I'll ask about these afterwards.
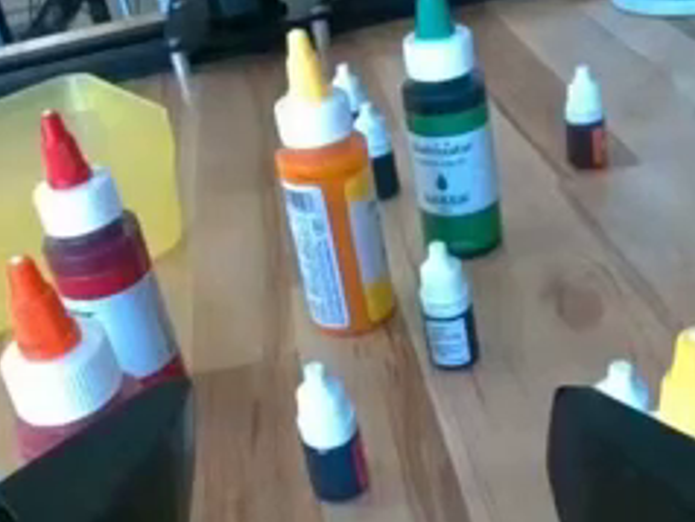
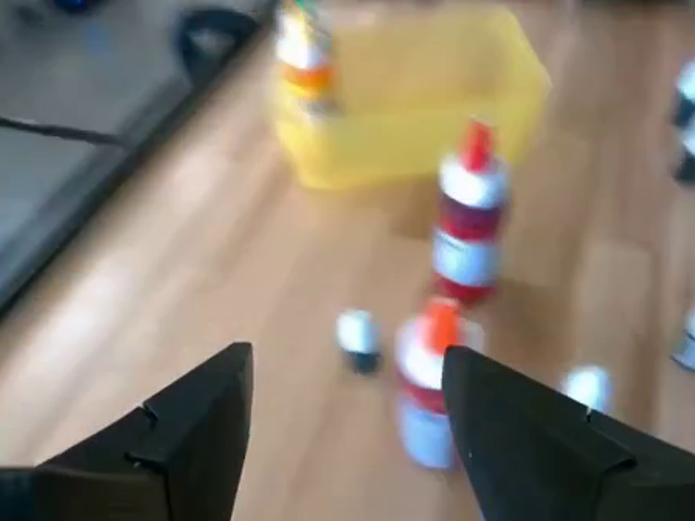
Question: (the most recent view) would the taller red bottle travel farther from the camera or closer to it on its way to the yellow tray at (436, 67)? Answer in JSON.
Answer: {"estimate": "farther"}

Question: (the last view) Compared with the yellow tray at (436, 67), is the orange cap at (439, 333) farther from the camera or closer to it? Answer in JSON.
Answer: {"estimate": "closer"}

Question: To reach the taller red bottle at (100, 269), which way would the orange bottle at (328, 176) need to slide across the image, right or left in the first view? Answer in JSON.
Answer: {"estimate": "left"}

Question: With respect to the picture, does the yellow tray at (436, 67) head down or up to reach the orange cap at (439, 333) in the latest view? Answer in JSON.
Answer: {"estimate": "down"}

